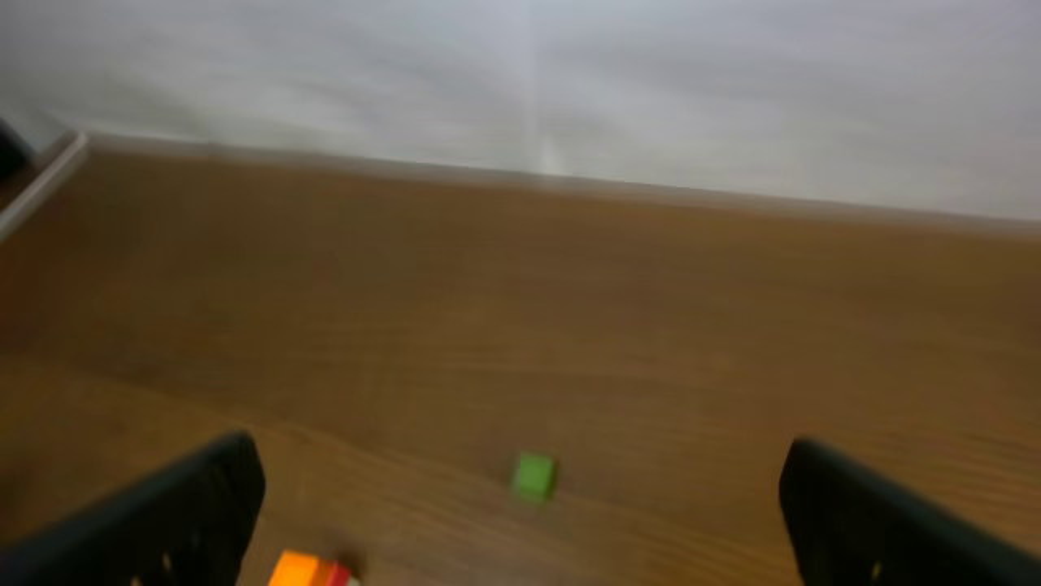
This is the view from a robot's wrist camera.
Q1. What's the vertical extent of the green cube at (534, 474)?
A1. 26 mm.

